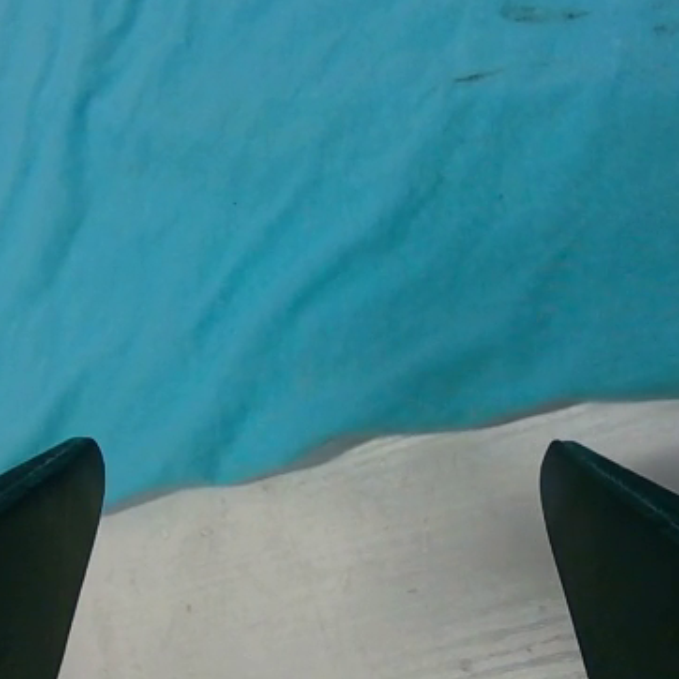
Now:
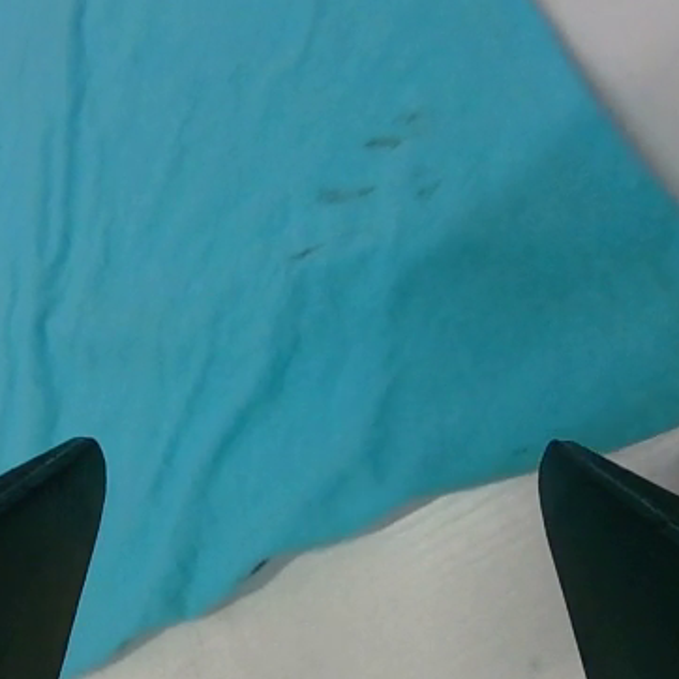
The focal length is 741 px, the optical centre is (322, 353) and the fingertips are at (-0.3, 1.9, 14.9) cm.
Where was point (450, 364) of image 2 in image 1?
[646, 248]
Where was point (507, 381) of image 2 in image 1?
out of view
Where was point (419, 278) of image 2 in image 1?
[630, 134]
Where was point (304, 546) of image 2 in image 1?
[393, 429]
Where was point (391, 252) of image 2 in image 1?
[598, 95]
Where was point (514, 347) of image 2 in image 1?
out of view
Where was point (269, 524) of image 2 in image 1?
[351, 396]
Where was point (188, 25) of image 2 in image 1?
out of view
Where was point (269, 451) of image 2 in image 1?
[371, 309]
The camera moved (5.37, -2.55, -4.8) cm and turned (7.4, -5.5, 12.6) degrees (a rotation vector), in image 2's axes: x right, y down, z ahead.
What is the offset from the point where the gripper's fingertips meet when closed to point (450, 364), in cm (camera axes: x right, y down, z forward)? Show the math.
Match in image 1: (646, 248)
Lens distortion: small
Corrected for the turn = (646, 248) rotated by (-7.4, 5.5, -12.6) degrees = (706, 263)
Disparity in x = 706 - 450 = 256 px
Pixels from centre = 706 - 322 = 384 px
Depth = (focal length · move right - pixels from centre · move ahead) / disparity = (741 · 5.37 - 384 · (-4.8)) / 256 = (3979.17 - (-1843.2)) / 256 = 5822.37 / 256 = 22.7 cm
Right of the camera = (x - centre x) · depth / focal length = (450 - 322) · 22.7 / 741 = 3.9 cm
Down from the camera = (y - centre y) · depth / focal length = (364 - 353) · 22.7 / 741 = 0.3 cm
Offset = (right, down, depth) - fingertips = (3.9, 0.3, 22.7) - (-0.3, 1.9, 14.9) = (4.2, -1.6, 7.8) cm
Is that point where the fingertips would close? no
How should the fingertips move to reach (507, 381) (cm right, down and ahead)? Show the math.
Match in image 1: out of view, so can't triangulate
Depth ≈ 21.4 cm
Right of the camera = (x - centre x) · depth / focal length = (507 - 322) · 21.4 / 741 = 5.3 cm
Down from the camera = (y - centre y) · depth / focal length = (381 - 353) · 21.4 / 741 = 0.8 cm
Offset = (right, down, depth) - fingertips = (5.3, 0.8, 21.4) - (-0.3, 1.9, 14.9) = (5.6, -1.1, 6.5) cm
Is that point where the fingertips would close? no
